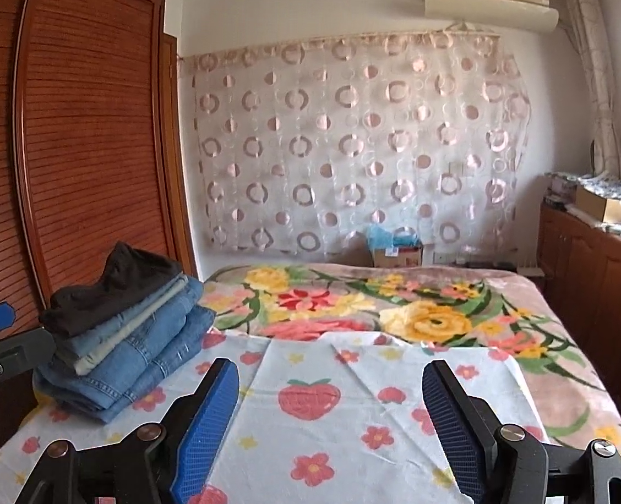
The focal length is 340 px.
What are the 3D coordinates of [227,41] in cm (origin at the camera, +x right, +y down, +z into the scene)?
(-60.3, -149.4, 203.8)

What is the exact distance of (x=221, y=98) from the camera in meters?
2.15

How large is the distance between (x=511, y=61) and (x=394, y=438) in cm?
224.8

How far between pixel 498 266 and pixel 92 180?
7.104 ft

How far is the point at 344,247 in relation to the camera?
7.424 feet

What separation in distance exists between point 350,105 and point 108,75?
1.43 metres

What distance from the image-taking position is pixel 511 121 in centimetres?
175.0

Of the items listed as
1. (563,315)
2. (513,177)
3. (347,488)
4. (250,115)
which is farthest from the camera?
(250,115)

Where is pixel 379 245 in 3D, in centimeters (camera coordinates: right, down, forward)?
(41.8, -4.4, 205.3)

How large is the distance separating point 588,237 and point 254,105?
2128mm

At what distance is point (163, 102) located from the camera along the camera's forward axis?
1.32 metres

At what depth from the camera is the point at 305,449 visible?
331mm

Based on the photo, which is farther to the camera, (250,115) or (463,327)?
(250,115)

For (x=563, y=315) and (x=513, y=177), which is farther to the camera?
(x=513, y=177)

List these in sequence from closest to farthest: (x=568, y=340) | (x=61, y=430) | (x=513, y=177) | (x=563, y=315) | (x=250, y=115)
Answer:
(x=61, y=430) → (x=568, y=340) → (x=563, y=315) → (x=513, y=177) → (x=250, y=115)

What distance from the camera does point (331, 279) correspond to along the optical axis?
1.47 metres

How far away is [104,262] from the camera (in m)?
1.06

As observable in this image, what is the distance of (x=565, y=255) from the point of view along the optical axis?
1.54 meters

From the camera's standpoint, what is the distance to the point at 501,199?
74.58 inches

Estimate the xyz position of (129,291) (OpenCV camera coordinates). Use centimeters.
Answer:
(-27.4, 5.4, 46.2)

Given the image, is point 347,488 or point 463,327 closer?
point 347,488

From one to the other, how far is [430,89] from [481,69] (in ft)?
1.22

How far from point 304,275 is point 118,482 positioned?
147.4 centimetres
